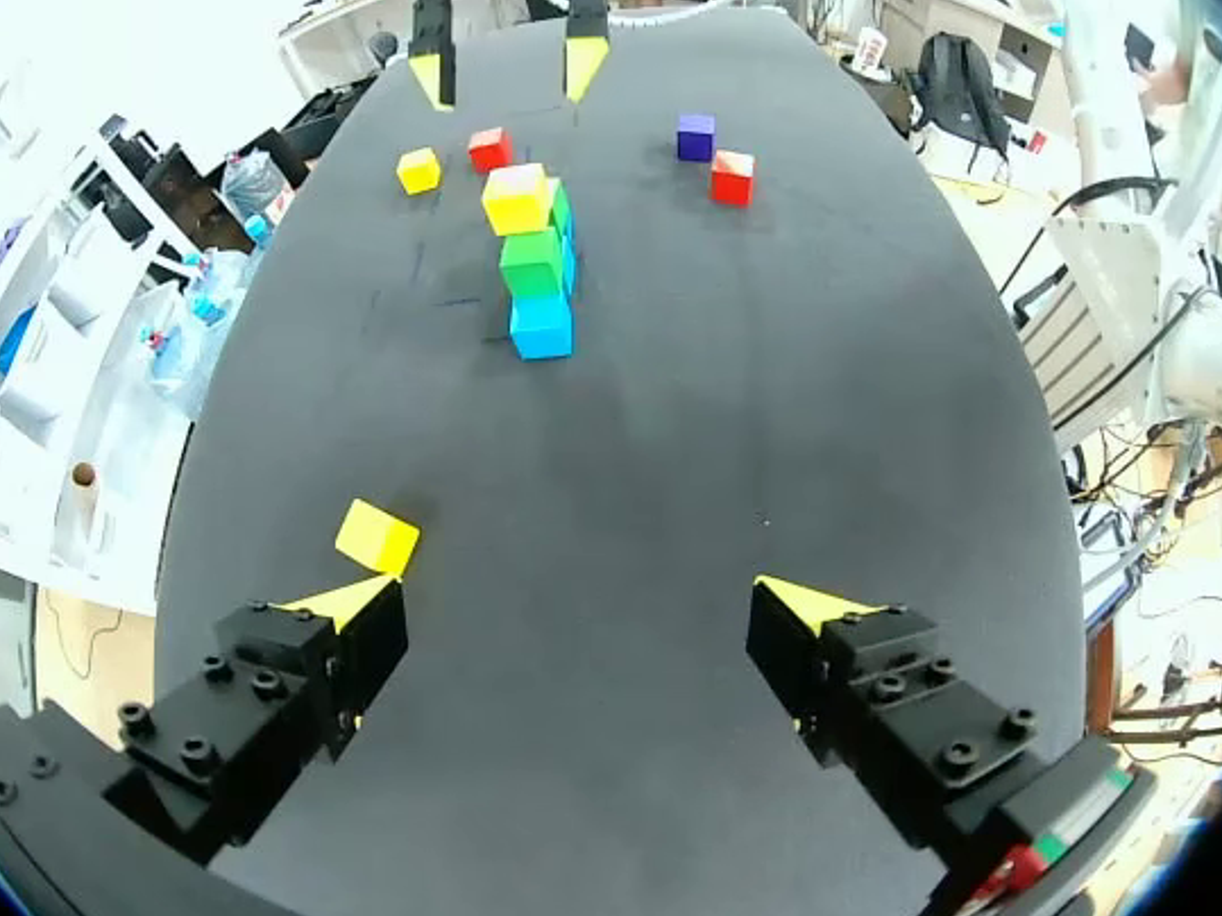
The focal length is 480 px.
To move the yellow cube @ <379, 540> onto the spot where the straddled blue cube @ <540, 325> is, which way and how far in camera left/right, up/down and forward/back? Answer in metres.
0.081 m to the right, 0.115 m up, 0.043 m forward
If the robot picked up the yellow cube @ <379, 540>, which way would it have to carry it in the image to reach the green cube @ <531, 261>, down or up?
Up
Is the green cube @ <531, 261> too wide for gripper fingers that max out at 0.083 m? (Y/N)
N
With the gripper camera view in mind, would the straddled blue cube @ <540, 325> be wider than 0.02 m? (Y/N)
Y
